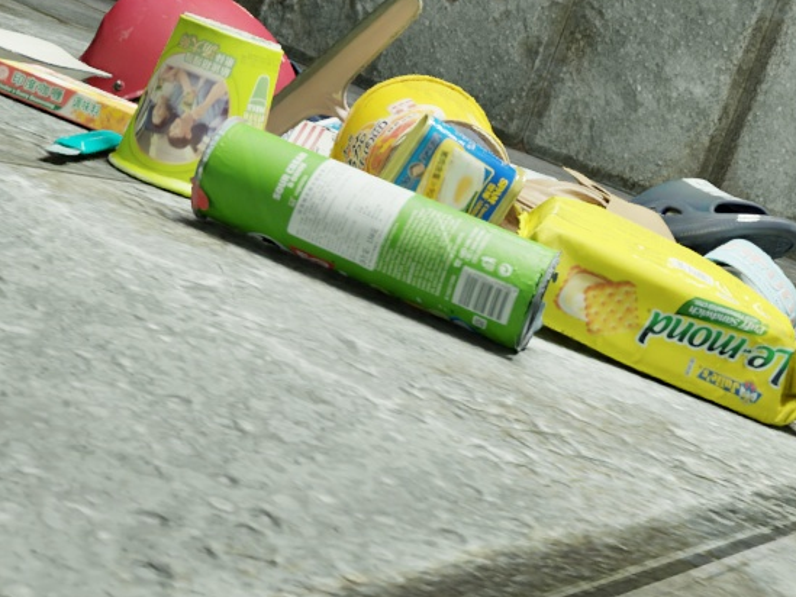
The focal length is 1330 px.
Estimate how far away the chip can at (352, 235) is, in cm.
84.8
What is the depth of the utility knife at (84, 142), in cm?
97.1
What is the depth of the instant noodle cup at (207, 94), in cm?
98.6
